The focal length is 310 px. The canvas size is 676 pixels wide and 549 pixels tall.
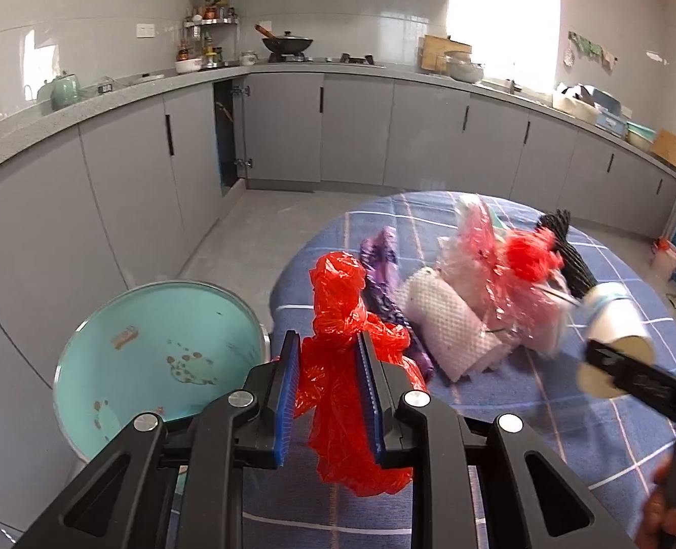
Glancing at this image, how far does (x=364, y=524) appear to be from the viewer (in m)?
0.140

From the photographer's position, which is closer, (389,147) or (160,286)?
(160,286)

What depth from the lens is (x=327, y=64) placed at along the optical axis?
137.2 cm

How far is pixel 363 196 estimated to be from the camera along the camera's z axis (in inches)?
73.08

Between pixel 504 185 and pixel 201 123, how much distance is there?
5.713 ft

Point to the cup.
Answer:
(621, 321)

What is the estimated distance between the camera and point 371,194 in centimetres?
186.6

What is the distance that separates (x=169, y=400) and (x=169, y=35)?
2.039 m

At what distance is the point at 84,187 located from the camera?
1.756 feet

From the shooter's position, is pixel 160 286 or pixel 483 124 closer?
pixel 160 286

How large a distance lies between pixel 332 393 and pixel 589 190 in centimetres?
247.4

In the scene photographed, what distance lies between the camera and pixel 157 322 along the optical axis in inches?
12.87

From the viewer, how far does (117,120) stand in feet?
1.937

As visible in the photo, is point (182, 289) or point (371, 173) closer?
point (182, 289)

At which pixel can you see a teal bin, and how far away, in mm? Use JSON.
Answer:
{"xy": [157, 351], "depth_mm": 345}

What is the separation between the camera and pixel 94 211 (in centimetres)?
58.7

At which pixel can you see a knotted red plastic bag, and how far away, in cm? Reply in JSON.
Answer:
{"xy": [340, 296], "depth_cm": 11.1}

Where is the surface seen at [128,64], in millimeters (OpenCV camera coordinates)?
(-1065, -1075, 1056)

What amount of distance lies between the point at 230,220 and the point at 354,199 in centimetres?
73.1

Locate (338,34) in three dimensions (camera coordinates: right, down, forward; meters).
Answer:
(0.021, -1.617, 1.663)
